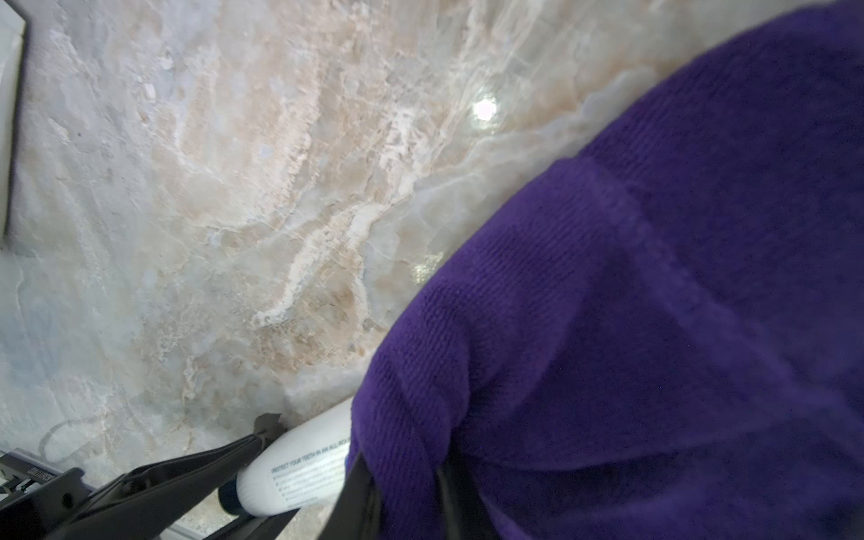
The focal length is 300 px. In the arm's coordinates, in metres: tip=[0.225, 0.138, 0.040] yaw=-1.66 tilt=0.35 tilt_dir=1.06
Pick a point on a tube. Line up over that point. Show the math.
Tube: pixel (304, 463)
Where the gripper would land: (444, 376)
Error right in the image: about -0.057 m
Error up in the image: about -0.041 m
Image right, in the arm's axes = (cos(yaw), sin(yaw)) = (cos(-1.66), sin(-1.66)) = (-0.089, -0.996)
Image up, in the arm's axes = (-sin(yaw), cos(yaw)) = (0.996, -0.089)
Move = error right * image right + error up * image up = -0.057 * (-0.089, -0.996) + (-0.041) * (0.996, -0.089) = (-0.036, 0.060) m
New position = tip + move = (0.225, 0.138) + (-0.036, 0.060) = (0.189, 0.198) m
Distance to move = sqrt((-0.036)^2 + 0.060^2) = 0.070 m
Lined up already (within 0.02 m)? 0.070 >= 0.02, so no
